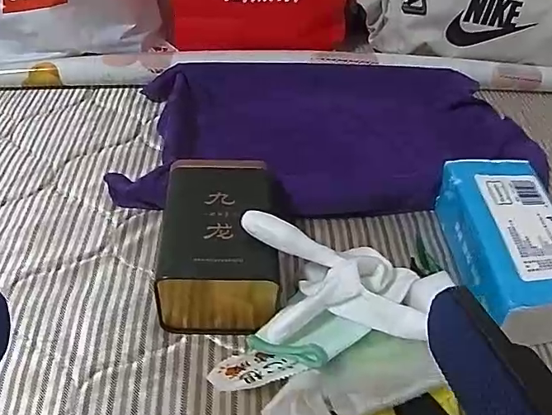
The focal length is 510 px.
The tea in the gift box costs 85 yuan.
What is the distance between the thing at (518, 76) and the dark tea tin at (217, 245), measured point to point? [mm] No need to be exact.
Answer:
That's roughly 509 mm.
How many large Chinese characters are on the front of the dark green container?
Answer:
Two
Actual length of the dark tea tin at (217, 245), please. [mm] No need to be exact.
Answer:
That's around 132 mm.
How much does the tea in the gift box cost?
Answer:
The tea costs 85 yuan.
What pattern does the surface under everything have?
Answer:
Stripes
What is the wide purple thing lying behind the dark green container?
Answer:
A piece of cloth
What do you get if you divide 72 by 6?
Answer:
12
